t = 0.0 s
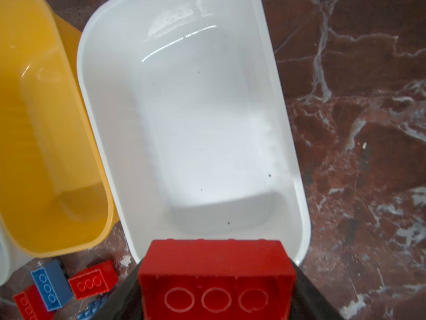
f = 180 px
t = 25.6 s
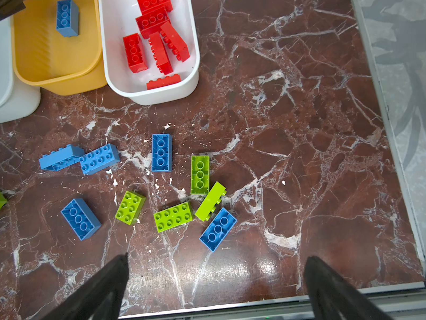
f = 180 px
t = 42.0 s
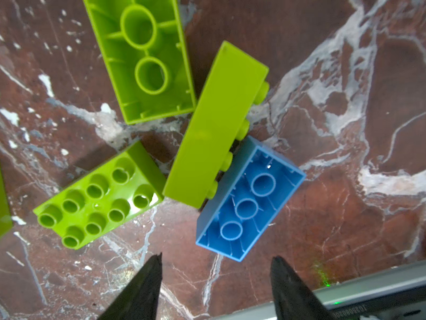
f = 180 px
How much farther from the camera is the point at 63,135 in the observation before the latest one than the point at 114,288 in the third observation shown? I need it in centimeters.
22.1
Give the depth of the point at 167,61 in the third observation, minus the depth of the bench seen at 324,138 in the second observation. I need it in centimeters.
-25.4
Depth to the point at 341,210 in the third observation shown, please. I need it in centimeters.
13.1
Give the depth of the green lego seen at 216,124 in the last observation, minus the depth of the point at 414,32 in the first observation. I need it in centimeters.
-8.5
